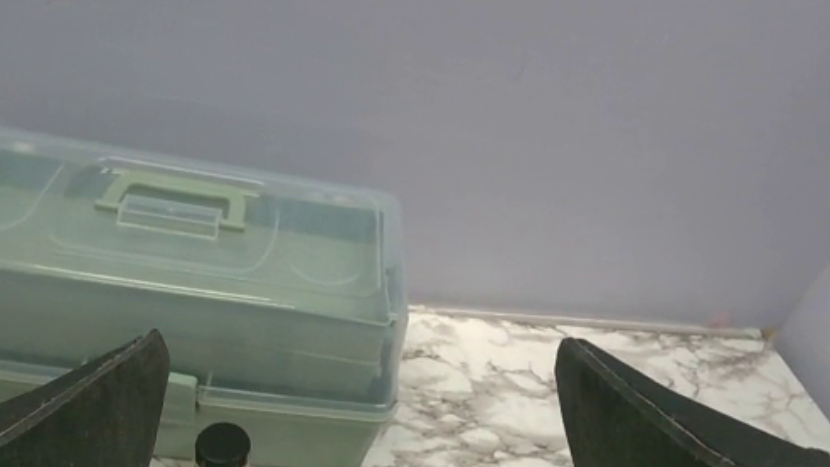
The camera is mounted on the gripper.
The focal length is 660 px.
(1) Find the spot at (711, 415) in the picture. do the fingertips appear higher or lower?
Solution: Higher
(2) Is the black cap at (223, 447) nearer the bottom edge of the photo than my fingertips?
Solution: Yes
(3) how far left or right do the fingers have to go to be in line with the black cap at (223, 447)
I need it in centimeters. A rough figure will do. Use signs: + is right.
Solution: -8
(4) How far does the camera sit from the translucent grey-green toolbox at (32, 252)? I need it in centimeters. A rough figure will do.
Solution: 48
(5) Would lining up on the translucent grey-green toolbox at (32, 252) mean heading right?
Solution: No
